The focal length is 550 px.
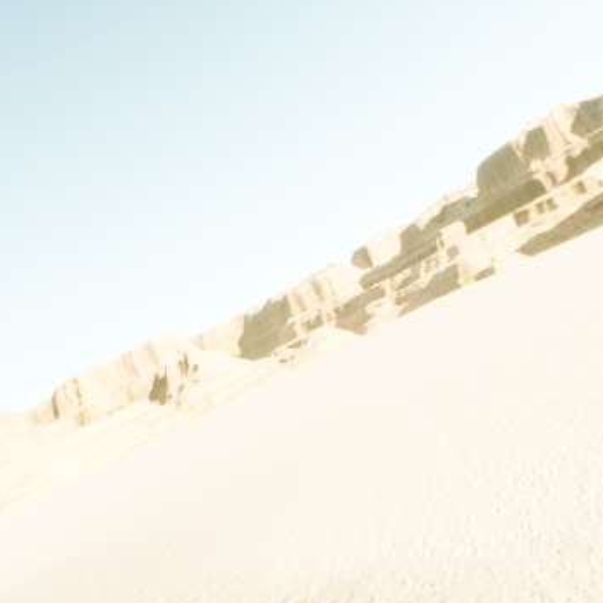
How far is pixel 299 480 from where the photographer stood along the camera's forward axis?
20.7 m

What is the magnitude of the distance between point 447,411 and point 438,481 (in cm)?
721

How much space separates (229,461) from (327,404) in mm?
8450

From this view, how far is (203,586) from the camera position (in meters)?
13.8

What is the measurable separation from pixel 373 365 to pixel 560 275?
1735cm

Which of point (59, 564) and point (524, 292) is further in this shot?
point (524, 292)

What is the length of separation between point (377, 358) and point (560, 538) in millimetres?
45254

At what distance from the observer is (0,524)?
6866 cm

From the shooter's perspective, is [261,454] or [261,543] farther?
[261,454]

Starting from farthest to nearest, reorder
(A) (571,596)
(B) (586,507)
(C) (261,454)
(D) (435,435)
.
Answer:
(C) (261,454) → (D) (435,435) → (B) (586,507) → (A) (571,596)

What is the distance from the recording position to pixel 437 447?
17142 mm

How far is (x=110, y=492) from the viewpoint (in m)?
47.0

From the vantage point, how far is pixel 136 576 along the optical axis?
1744 centimetres

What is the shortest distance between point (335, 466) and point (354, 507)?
542 centimetres

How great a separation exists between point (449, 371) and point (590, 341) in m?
8.08

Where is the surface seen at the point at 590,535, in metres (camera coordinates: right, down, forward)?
(4.60, 3.84, 8.93)

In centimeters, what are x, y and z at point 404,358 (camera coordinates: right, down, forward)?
(786, 485, 4393)

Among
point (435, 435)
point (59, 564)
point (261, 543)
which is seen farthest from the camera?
point (59, 564)

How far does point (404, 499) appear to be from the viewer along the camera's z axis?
14.0m

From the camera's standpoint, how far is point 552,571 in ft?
27.4

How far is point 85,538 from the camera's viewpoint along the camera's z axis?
29.3 m

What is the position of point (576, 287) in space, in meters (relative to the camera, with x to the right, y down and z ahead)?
(17.64, -0.42, 38.44)

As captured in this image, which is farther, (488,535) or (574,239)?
(574,239)
